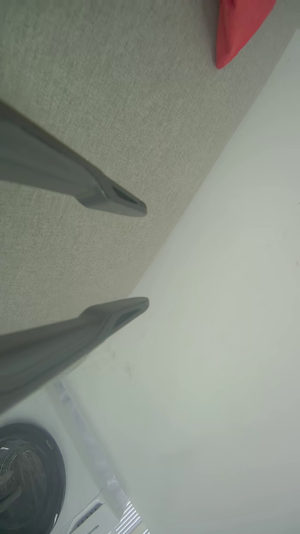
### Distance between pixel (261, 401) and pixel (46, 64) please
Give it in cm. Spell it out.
Seventy-nine centimetres.

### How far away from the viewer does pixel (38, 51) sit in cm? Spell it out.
Thirteen centimetres.

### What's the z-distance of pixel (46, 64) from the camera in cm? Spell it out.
Fourteen centimetres.

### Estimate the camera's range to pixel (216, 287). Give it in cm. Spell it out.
Sixty-one centimetres.

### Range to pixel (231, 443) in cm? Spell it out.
Sixty-four centimetres.

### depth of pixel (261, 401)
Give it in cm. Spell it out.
Fifty-seven centimetres.

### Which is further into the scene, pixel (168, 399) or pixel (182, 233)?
Pixel (168, 399).

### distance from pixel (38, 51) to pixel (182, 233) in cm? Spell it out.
Fifty-five centimetres.

